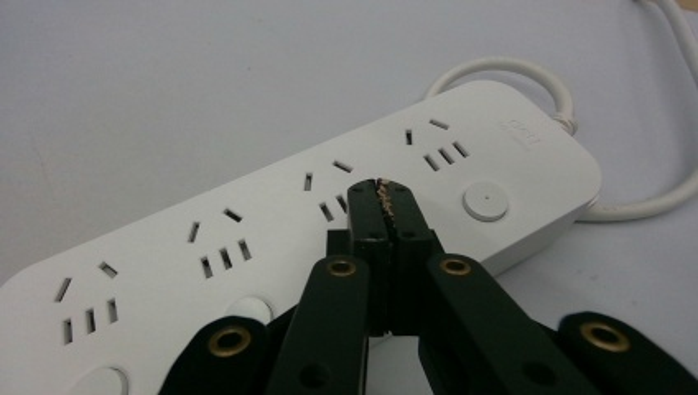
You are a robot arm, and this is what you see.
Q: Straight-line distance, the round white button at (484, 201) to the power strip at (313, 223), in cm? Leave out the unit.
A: 6
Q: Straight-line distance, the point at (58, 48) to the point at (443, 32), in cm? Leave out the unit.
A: 27
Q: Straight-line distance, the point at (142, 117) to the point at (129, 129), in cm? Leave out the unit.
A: 1
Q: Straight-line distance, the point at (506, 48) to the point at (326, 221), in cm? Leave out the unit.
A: 19
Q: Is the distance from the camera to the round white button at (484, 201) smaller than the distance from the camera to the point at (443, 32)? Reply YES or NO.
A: YES
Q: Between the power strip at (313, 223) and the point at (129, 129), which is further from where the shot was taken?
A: point at (129, 129)
